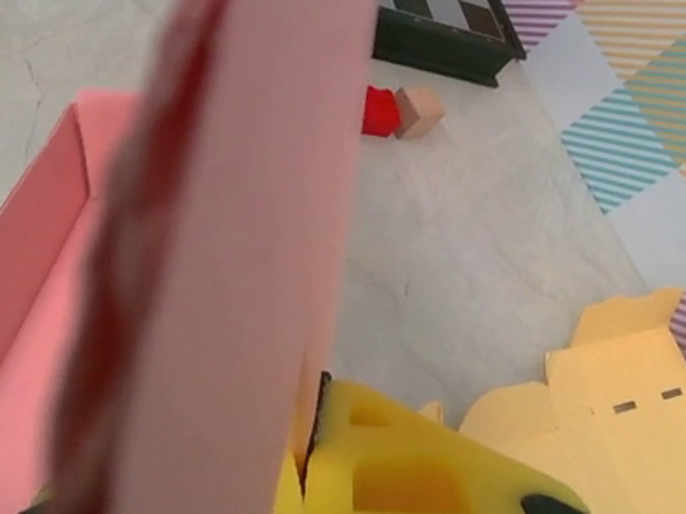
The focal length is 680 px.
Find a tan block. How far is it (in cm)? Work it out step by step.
Pixel: (419, 106)
Endpoints: (420, 85), (420, 136)
Span in pixels = 136 - 85 = 51 px
Actual span ≈ 3.9 cm
Depth = focal length * actual span / span in pixels = 680 * 3.9 / 51 = 52.0 cm
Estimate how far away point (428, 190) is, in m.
0.513
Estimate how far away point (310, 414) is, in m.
0.079
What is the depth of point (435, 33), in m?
0.571
